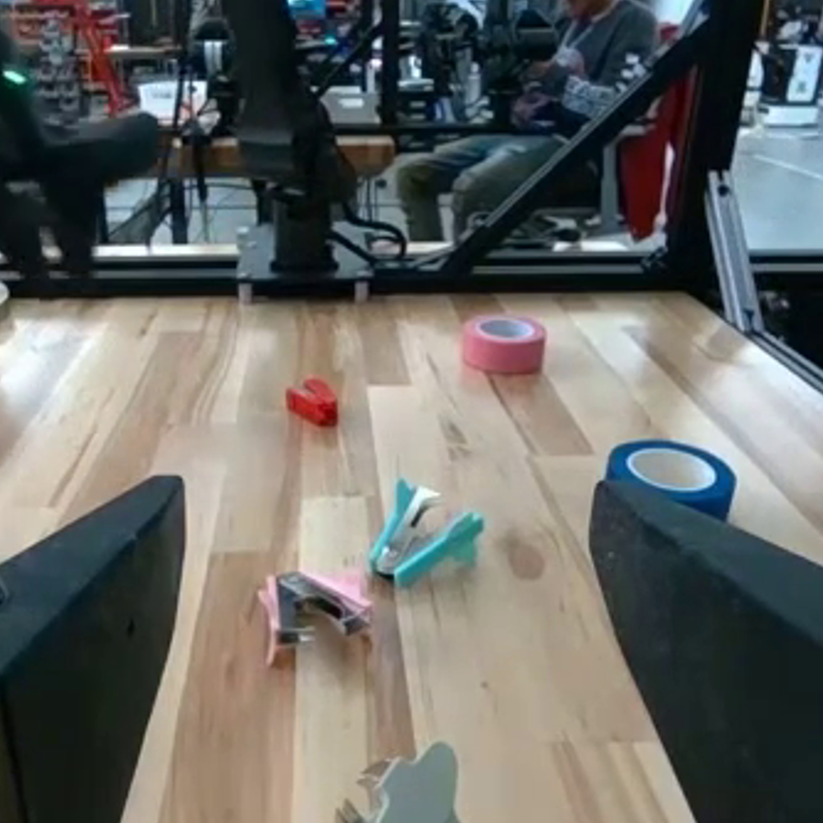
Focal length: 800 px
<question>Out of reach or not: with a 20 centimetres straight-line reach from the fingertips, is the teal staple remover at pixel column 405, row 555 out of reach? Write 1 for yes and 0 for no.</question>
<answer>1</answer>
<question>What 3D move in camera directions (left/right, up/down, forward/back) takes the teal staple remover at pixel column 405, row 555 to the position of the pink staple remover at pixel column 301, row 592? Use centimeters.</question>
<answer>4.9 centimetres to the left, 0.9 centimetres down and 3.6 centimetres back.</answer>
